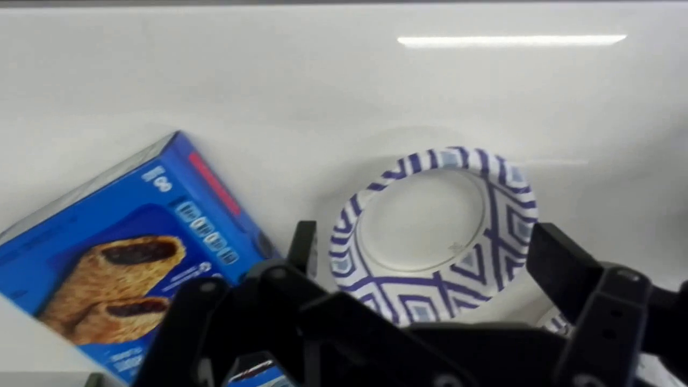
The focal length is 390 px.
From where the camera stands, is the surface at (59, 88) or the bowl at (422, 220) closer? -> the surface at (59, 88)
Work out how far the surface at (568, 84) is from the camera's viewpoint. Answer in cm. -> 26.9cm
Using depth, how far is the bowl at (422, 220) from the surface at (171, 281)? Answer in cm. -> 18.5cm
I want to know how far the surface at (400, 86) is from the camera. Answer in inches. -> 10.0in
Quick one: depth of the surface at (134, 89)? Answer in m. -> 0.235m
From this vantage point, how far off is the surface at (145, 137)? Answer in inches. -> 9.9in
